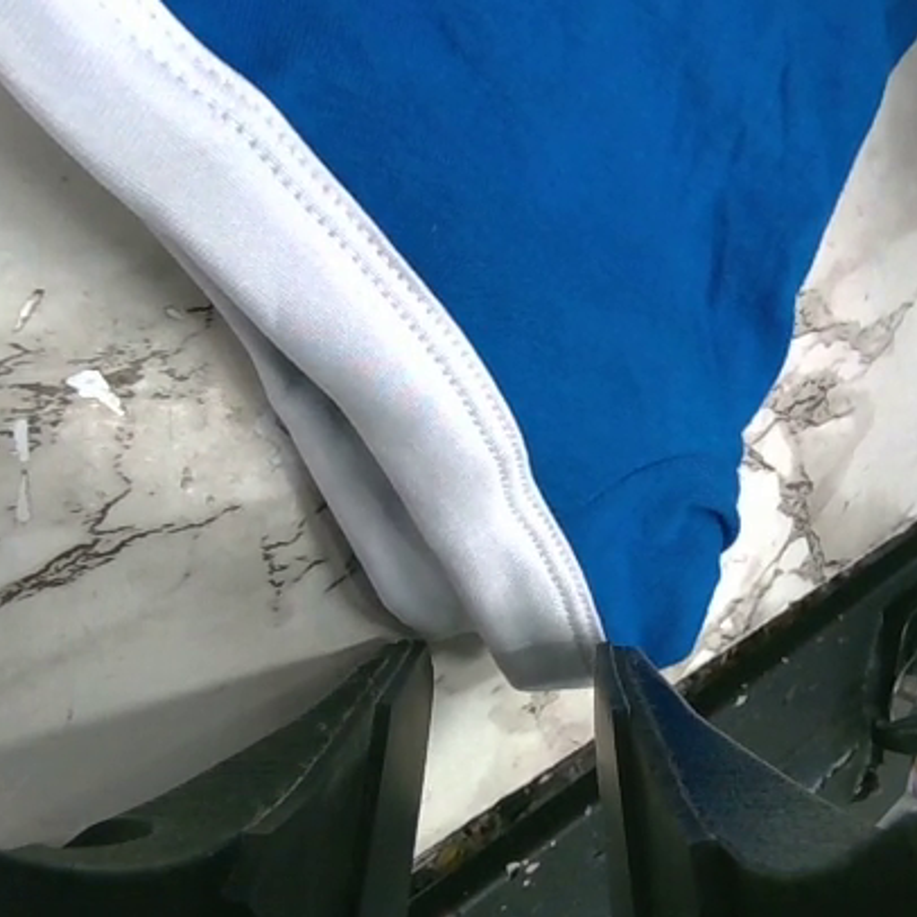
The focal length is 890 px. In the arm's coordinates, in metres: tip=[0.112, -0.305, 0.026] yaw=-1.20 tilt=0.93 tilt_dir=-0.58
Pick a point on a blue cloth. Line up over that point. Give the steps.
Blue cloth: pixel (610, 179)
Where the gripper would land: (509, 665)
Offset right in the image ≈ 0.026 m
Offset up in the image ≈ 0.076 m
Image right, in the arm's axes = (cos(yaw), sin(yaw)) = (cos(-1.20), sin(-1.20)) = (0.362, -0.932)
Image up, in the arm's axes = (-sin(yaw), cos(yaw)) = (0.932, 0.362)
Move = offset right · image right + offset up · image up = 0.026 · (0.362, -0.932) + 0.076 · (0.932, 0.362) = (0.080, 0.003) m
Goal = tip + move = (0.112, -0.305) + (0.080, 0.003) = (0.192, -0.302) m
Distance to move = √(0.080² + 0.003²) = 0.080 m
Lined up already (within 0.02 m)? 0.080 ≥ 0.02, so no
